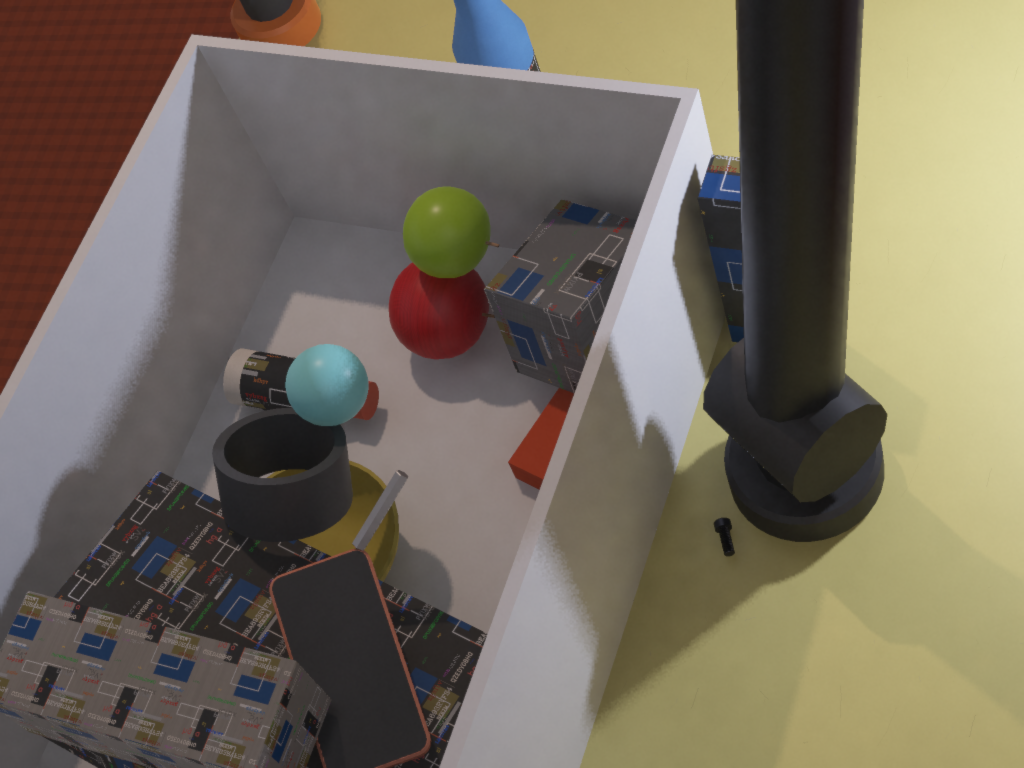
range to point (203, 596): 3.9 ft
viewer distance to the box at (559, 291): 4.1 ft
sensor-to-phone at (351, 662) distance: 3.7 ft
